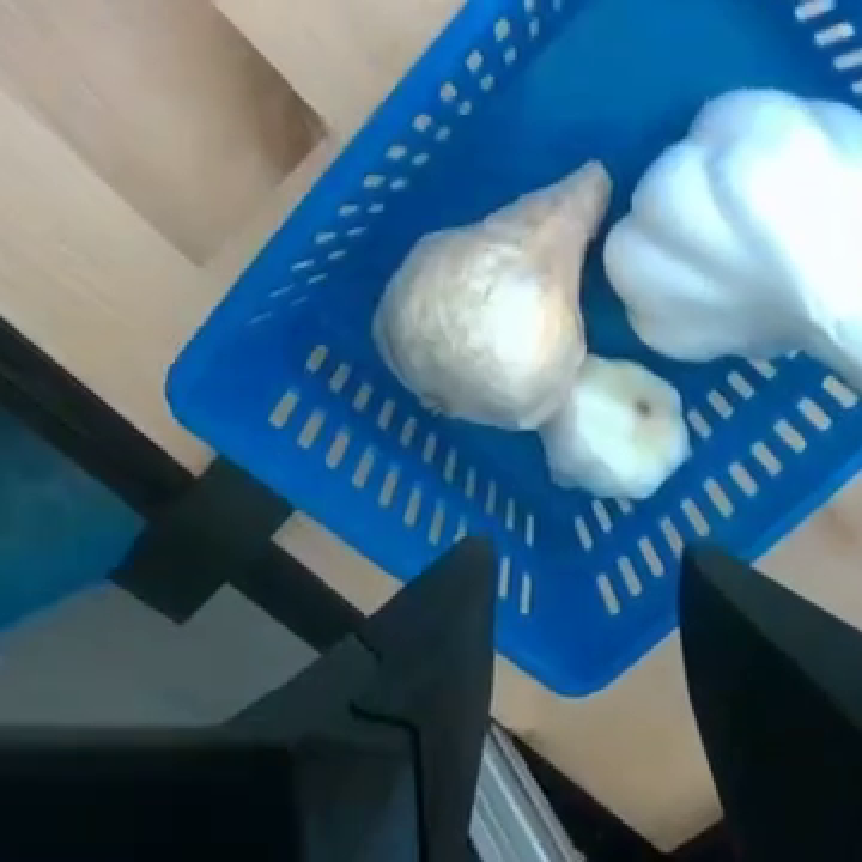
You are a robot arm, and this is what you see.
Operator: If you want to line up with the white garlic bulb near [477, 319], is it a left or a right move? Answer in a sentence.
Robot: Relative to my fingers, the white garlic bulb near [477, 319] is on my left.
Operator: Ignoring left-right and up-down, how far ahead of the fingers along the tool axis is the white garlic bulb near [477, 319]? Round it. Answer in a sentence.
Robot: Moving straight along its axis, the tool tip reaches the level of the white garlic bulb near [477, 319] after 2 inches.
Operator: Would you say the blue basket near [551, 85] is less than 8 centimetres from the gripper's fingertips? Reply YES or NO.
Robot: NO
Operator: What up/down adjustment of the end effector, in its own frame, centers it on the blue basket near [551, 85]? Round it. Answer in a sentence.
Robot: The up/down move of the end effector in its own frame that lines it up with the blue basket near [551, 85] is 3 inches up.
